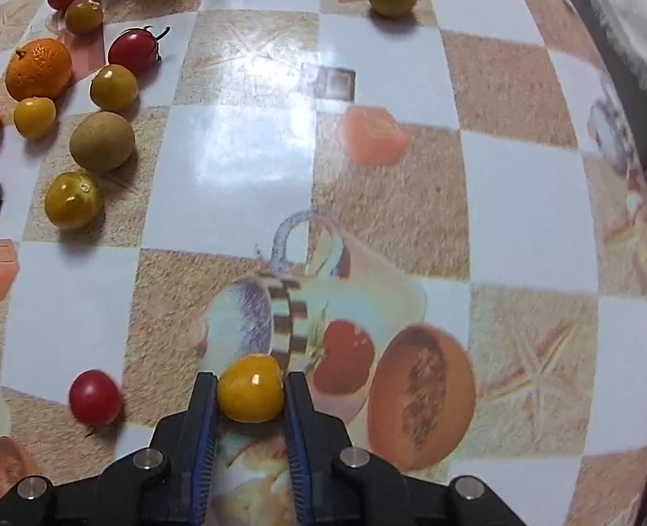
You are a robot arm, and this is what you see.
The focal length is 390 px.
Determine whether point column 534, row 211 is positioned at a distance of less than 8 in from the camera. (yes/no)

yes

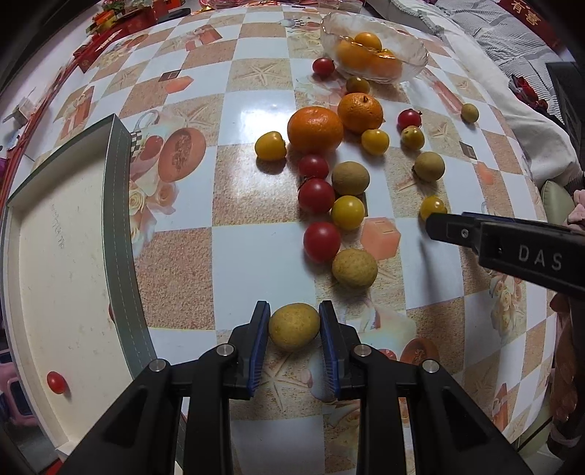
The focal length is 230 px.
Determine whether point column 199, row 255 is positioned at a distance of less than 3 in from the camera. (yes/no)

no

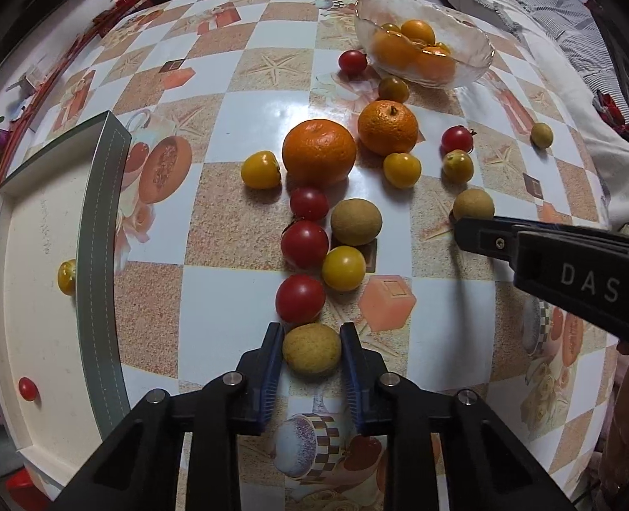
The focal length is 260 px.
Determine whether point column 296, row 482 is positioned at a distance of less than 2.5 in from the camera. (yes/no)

no

